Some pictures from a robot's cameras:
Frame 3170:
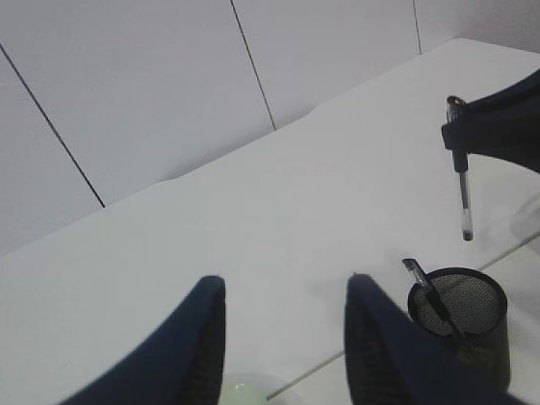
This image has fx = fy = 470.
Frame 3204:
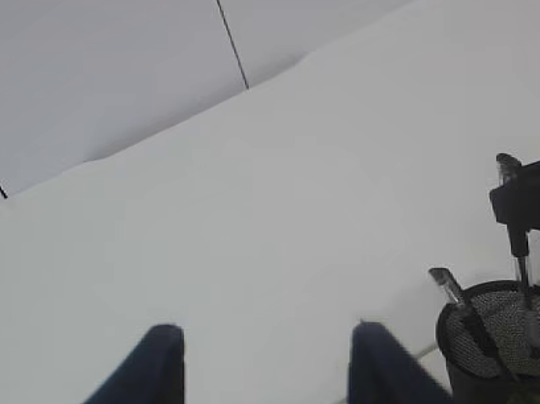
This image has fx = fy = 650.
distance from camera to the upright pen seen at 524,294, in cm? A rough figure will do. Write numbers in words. Forty-three centimetres.
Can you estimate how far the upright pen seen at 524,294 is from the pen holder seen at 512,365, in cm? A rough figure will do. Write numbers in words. Five centimetres.
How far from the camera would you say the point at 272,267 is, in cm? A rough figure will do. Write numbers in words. Sixty-seven centimetres.
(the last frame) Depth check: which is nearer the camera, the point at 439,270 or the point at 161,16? The point at 439,270.
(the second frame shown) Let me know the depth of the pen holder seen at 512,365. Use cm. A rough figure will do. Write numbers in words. Forty-three centimetres.
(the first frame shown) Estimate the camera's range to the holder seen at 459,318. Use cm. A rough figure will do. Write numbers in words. Forty-five centimetres.
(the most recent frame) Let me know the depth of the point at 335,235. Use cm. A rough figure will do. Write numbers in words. Sixty-eight centimetres.
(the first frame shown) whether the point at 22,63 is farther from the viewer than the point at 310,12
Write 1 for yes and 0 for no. 0
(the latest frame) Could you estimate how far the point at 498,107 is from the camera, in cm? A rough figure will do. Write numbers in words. Seventy-eight centimetres.
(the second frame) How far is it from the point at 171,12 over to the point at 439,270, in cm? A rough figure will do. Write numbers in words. Sixty-four centimetres.
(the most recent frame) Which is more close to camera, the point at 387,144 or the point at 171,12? The point at 387,144.
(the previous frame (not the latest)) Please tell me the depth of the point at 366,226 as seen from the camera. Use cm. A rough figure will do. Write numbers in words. Seventy centimetres.
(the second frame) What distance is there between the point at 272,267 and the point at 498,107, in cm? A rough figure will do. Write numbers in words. Thirty-four centimetres.
